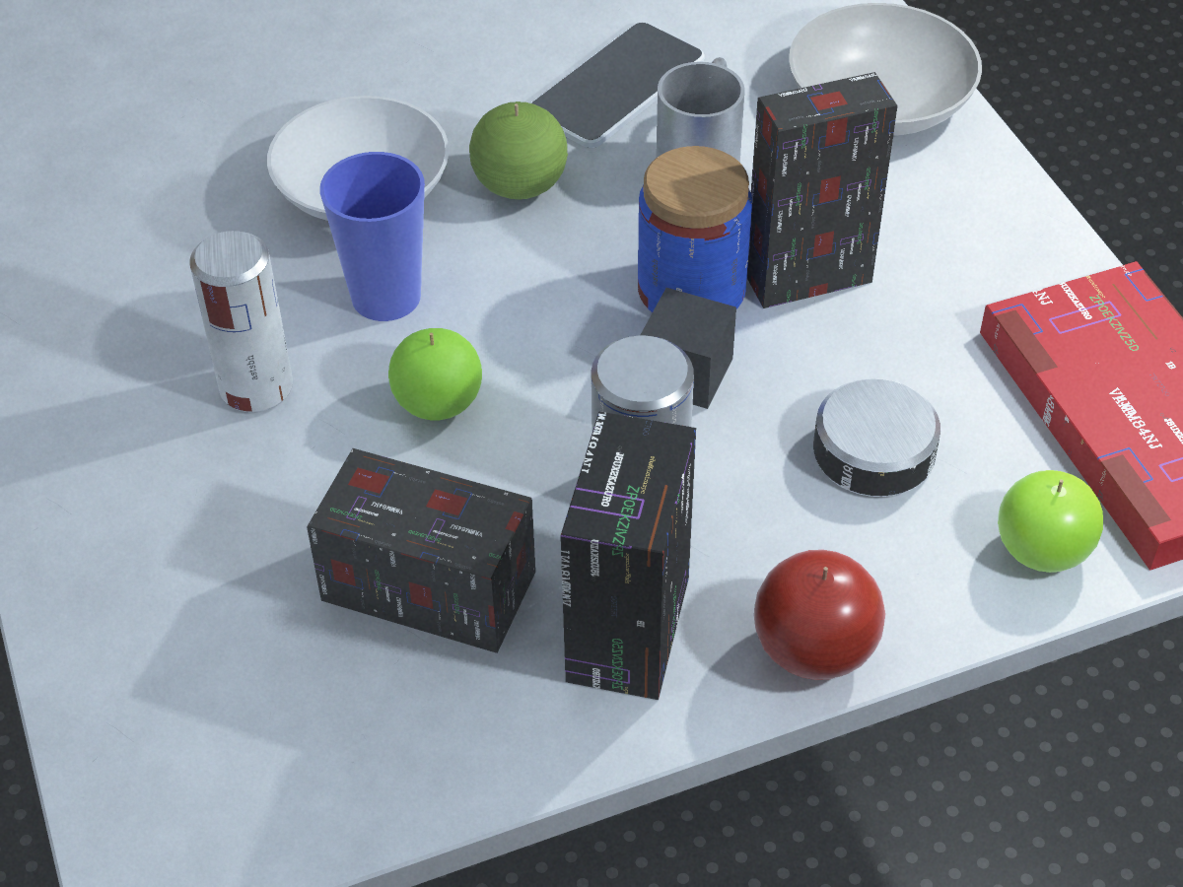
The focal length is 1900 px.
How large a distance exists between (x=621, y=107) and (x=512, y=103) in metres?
0.124

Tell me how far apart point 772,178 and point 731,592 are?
0.971 feet

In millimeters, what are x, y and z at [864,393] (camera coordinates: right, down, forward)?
(189, -35, 1321)

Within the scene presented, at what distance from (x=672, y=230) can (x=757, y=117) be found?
98 mm

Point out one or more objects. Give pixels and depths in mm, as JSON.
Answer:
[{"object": "box", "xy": [818, 187], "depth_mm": 1348}, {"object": "mug", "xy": [700, 98], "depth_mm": 1512}]

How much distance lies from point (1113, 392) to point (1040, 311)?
3.48 inches

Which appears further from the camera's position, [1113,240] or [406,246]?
[1113,240]

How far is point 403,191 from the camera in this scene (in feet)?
4.565

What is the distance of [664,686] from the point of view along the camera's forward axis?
47.51 inches

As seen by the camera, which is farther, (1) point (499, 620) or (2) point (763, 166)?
(2) point (763, 166)

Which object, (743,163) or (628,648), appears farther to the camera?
(743,163)

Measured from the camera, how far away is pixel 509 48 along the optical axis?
5.359 ft

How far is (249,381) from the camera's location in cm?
133.3

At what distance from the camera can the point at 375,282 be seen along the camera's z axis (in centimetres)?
138.4

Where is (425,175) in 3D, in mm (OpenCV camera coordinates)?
(-132, -212, 1509)

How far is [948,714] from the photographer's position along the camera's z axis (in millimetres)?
1956

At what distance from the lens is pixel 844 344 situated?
140.1 centimetres

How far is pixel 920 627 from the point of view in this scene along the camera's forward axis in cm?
123.5
